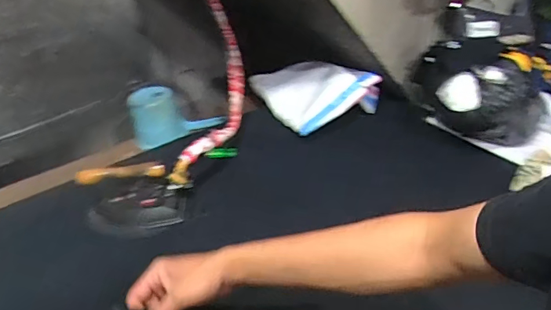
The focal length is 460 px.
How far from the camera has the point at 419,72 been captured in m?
1.21

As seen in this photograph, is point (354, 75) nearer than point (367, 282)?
No

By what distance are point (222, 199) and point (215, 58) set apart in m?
0.83

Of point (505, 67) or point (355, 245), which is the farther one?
point (505, 67)

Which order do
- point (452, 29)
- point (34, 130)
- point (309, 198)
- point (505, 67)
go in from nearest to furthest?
point (505, 67), point (452, 29), point (309, 198), point (34, 130)

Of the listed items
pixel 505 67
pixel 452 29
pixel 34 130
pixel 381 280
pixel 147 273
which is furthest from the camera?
pixel 34 130

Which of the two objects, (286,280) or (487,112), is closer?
(286,280)

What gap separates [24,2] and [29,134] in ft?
1.28

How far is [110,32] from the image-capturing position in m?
1.48

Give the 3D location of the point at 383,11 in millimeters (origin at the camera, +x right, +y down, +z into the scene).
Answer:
(257, -341, 1076)

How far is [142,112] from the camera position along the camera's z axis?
1.21m

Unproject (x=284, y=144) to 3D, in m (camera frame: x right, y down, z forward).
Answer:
(0.024, -0.029, 1.254)

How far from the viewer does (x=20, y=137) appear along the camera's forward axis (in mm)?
1385

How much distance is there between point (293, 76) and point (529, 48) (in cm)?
61.4

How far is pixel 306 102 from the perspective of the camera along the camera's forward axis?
48.80 inches

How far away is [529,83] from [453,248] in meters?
0.68

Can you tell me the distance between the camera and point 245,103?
1286mm

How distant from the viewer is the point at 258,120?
1.28 meters

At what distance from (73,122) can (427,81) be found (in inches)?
41.33

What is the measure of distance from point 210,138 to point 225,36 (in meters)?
0.25

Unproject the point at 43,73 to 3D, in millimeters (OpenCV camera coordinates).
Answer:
(-658, -232, 1325)

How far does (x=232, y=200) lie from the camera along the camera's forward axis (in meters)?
1.10

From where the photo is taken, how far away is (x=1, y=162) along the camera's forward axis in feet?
4.57
